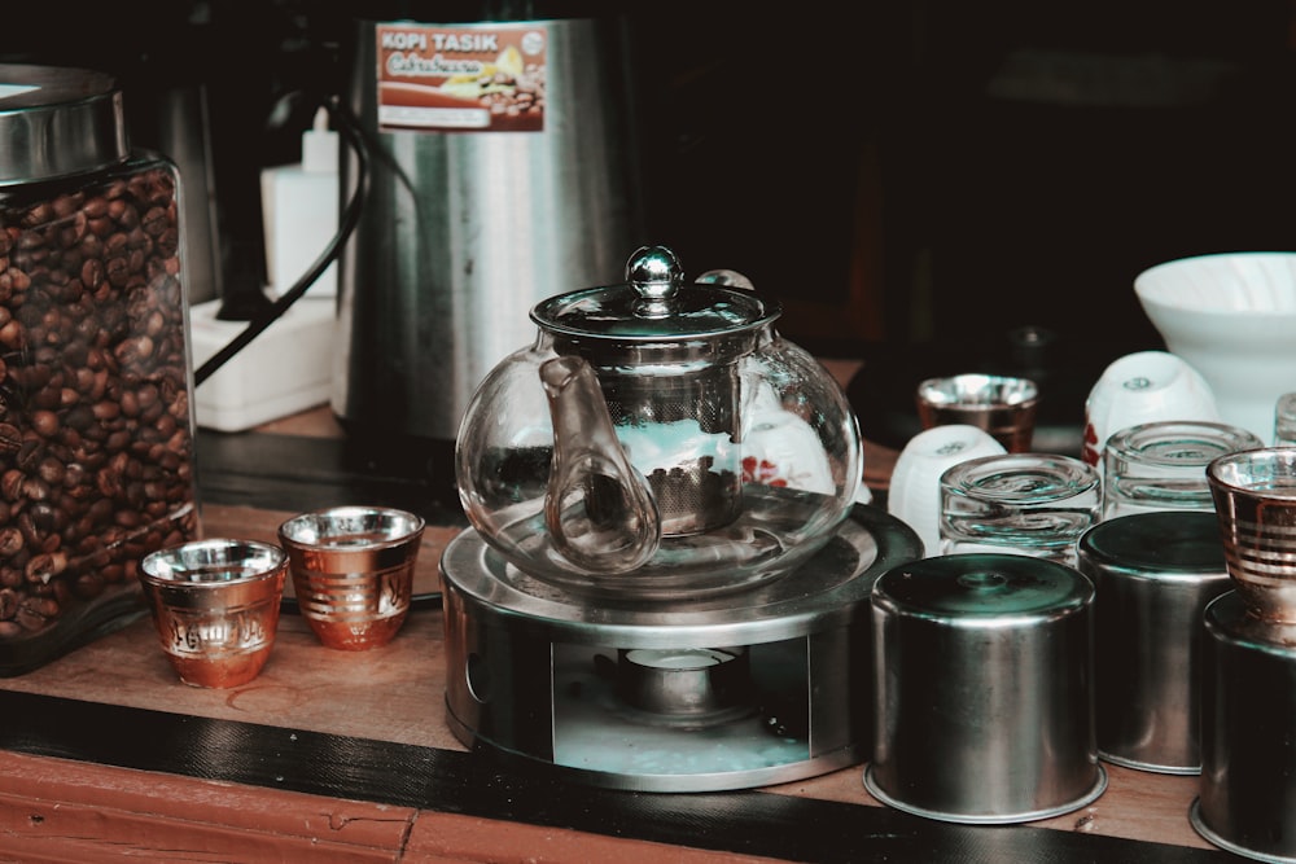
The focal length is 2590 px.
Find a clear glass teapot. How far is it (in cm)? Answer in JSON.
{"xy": [659, 441], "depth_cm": 91.7}
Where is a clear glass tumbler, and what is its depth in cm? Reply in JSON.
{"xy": [1019, 505], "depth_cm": 94.0}
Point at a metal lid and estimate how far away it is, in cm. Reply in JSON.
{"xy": [653, 306], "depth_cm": 91.4}
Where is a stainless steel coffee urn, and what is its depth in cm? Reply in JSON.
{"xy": [476, 202], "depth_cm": 123.3}
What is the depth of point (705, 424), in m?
0.924
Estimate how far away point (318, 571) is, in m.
1.017
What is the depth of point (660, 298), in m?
0.917
